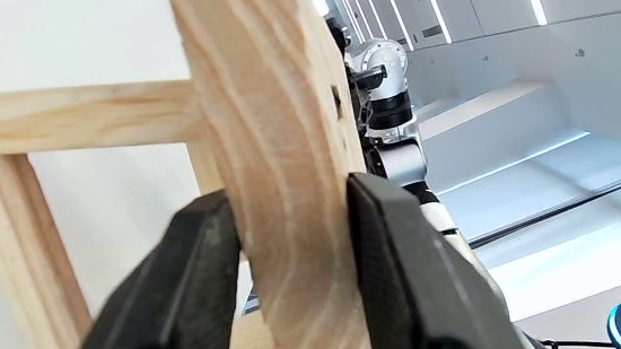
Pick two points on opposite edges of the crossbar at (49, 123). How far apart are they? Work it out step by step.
Actual span ~ 2.0 cm
Edge pixels: (47, 89), (52, 150)
Span in the image = sqrt((52 - 47)**2 + (150 - 89)**2) = 61 px
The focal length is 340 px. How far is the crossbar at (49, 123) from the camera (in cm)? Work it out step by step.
Distance = focal length * actual span / span in the image = 340 * 2.0 / 61 = 11.1 cm
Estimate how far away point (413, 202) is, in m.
0.072
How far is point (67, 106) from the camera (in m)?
0.110
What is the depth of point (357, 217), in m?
0.079
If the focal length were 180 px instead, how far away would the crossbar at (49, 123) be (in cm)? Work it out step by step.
Distance = focal length * actual span / span in the image = 180 * 2.0 / 61 = 5.9 cm
